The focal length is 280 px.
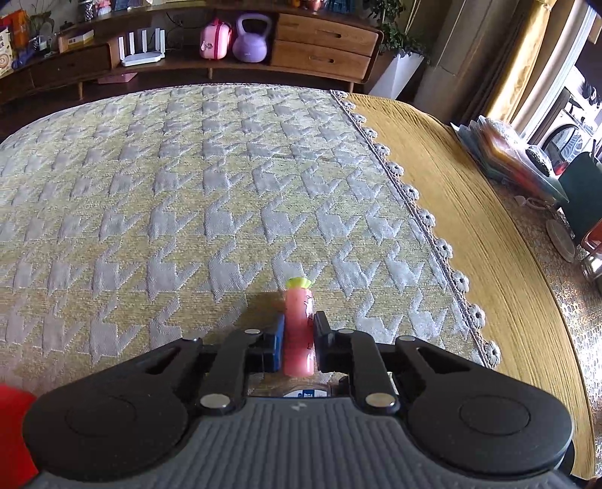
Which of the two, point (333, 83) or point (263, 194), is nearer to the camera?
point (263, 194)

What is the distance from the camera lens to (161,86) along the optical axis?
1177 millimetres

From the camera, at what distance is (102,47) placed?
2.786ft

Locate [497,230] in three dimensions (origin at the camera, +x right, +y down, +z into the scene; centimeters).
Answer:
(23.7, -2.4, 27.3)

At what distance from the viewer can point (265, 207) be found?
21.8cm

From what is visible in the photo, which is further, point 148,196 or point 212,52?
point 212,52

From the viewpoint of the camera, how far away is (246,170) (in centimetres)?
23.8

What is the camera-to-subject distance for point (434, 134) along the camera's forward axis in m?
0.36

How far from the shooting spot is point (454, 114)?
4.275 feet

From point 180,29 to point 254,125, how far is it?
1507 millimetres

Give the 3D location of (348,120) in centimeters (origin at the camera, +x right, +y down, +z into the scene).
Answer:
(6.4, -16.6, 32.7)

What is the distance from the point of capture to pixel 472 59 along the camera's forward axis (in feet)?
3.36

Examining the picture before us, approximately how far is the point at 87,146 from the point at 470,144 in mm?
533

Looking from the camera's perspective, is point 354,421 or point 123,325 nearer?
point 354,421

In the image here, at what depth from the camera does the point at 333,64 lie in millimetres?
1173

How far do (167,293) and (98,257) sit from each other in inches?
2.53

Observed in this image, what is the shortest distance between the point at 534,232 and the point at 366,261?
1.009 ft

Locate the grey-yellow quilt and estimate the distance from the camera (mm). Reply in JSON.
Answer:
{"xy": [187, 188], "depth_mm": 214}
